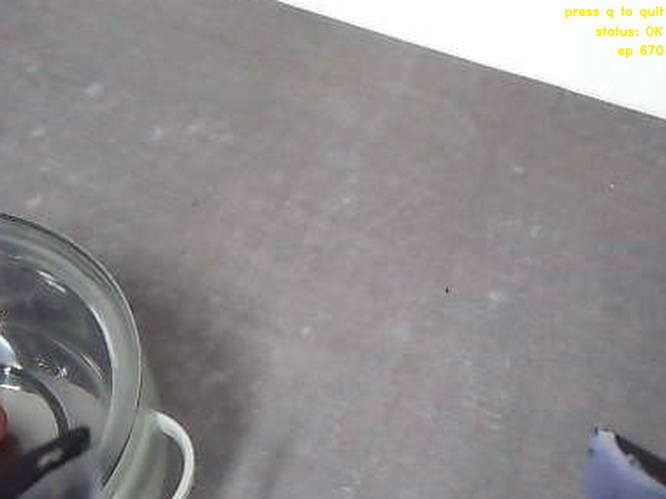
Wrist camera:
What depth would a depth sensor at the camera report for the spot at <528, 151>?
742 millimeters.
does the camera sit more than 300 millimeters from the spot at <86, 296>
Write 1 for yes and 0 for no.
1
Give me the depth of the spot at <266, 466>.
536 millimeters.
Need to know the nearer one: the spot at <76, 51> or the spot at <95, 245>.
The spot at <95, 245>.
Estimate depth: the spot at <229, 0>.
842 millimeters.
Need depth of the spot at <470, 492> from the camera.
536 millimeters.
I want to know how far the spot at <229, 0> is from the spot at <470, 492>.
561 millimeters.
